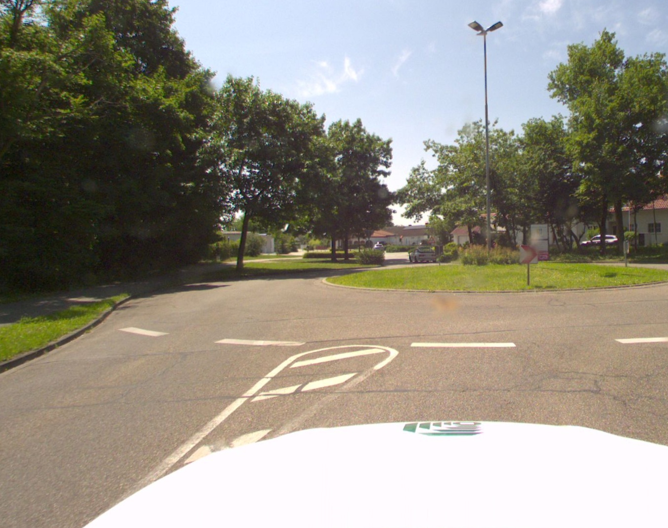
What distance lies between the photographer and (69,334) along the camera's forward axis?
987 cm

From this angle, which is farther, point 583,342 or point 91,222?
point 91,222

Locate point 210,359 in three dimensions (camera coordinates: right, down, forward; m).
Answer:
(-1.55, 1.24, 7.00)

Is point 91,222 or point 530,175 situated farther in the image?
point 530,175

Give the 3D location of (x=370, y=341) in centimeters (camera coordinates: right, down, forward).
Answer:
(59, 113, 724)

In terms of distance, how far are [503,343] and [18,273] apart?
16.6m

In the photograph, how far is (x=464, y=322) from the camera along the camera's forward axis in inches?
327

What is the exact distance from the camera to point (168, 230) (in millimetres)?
34578

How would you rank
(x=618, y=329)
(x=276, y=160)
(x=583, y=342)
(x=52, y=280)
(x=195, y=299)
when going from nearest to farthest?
(x=583, y=342)
(x=618, y=329)
(x=195, y=299)
(x=52, y=280)
(x=276, y=160)

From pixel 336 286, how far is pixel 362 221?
2848 centimetres

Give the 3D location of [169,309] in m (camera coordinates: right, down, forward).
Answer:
(-3.88, 1.07, 13.20)

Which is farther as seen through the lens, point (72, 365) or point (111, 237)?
point (111, 237)

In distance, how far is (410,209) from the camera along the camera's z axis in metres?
45.2

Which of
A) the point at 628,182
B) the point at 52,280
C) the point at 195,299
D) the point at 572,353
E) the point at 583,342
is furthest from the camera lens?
the point at 628,182

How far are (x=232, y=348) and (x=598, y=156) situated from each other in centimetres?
2670

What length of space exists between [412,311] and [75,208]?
1388 cm

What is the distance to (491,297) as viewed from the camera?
11272mm

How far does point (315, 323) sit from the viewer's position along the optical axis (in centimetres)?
926

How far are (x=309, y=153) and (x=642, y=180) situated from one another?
22499 mm

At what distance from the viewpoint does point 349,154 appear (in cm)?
4269

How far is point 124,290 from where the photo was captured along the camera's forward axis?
61.9 feet

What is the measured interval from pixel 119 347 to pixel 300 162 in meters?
17.5

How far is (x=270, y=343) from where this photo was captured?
784 centimetres
